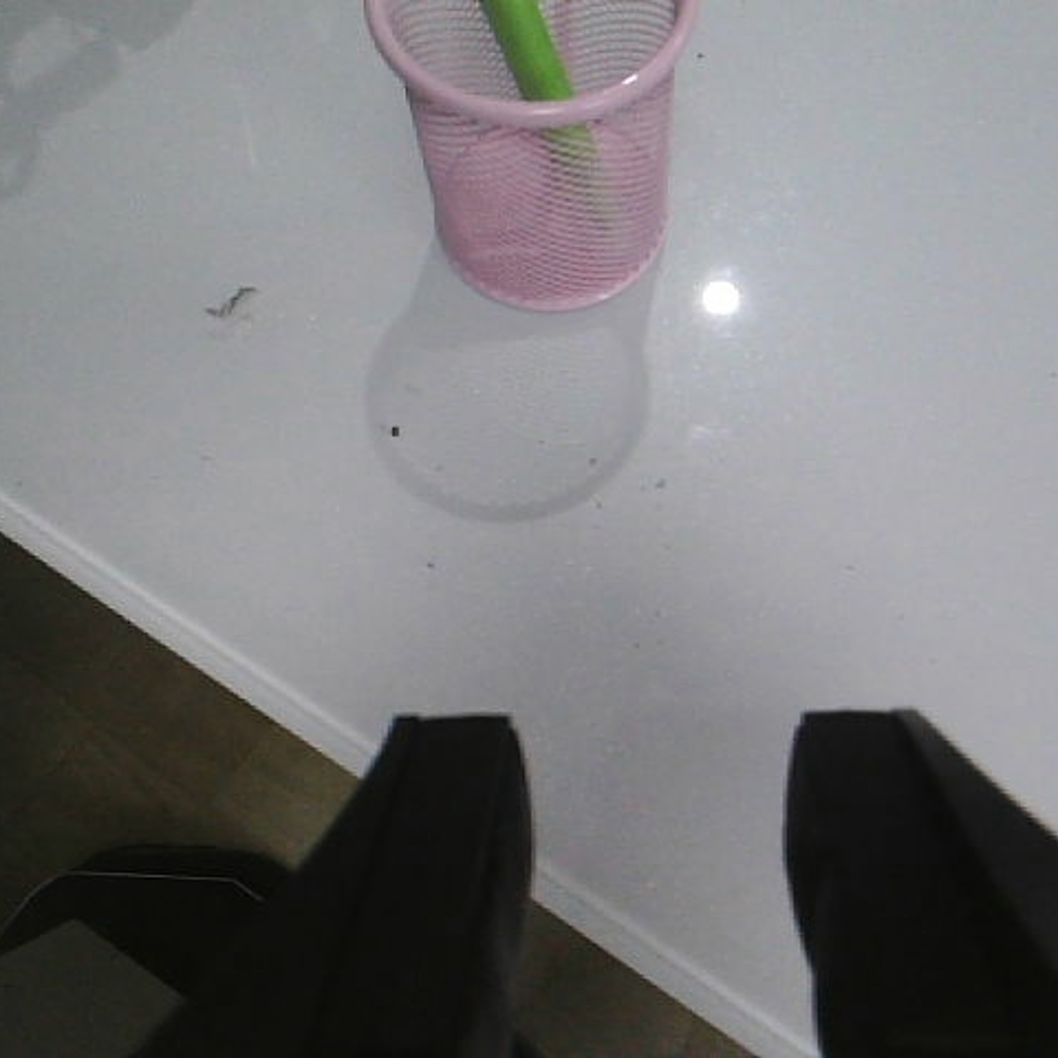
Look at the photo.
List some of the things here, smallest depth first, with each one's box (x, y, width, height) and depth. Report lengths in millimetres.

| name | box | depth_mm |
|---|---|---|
| pink mesh pencil cup | [366, 0, 333, 311] | 320 |
| green pen | [481, 0, 132, 223] | 325 |

